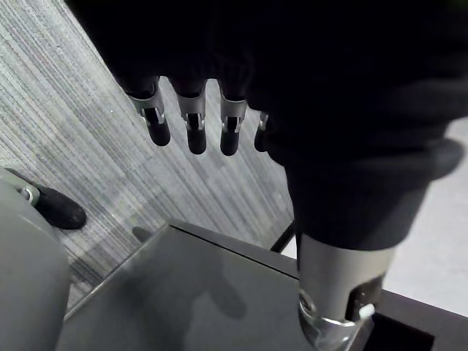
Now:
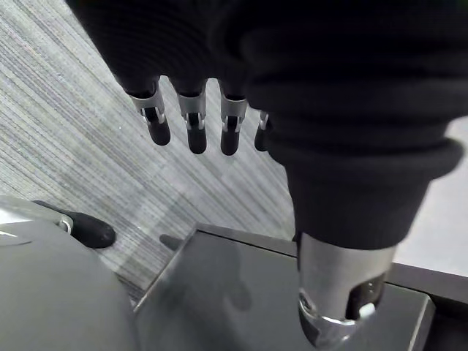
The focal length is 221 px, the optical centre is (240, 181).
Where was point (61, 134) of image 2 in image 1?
[48, 105]
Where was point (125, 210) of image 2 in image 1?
[101, 195]
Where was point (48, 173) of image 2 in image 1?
[26, 143]
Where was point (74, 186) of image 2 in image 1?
[51, 160]
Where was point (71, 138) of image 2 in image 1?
[58, 112]
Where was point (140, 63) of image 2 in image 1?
on the gripper
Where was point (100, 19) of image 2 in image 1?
on the gripper
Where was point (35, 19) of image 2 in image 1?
out of view
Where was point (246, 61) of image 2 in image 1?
on the gripper
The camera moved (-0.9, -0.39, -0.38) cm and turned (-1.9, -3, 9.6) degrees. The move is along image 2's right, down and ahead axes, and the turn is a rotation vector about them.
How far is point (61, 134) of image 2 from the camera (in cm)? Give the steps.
Same point in image 1: (48, 105)
Lens distortion: small
Corrected for the turn = (48, 105) rotated by (1.9, 3, -9.6) degrees = (56, 131)
Parallax in x = 56 − 61 = -5 px, too small to triangulate
Estimated depth ≈ 49.0 cm
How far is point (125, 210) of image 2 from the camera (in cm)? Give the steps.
Same point in image 1: (101, 195)
Lens distortion: small
Corrected for the turn = (101, 195) rotated by (1.9, 3, -9.6) degrees = (120, 209)
Parallax in x = 120 − 125 = -5 px, too small to triangulate
Estimated depth ≈ 55.0 cm
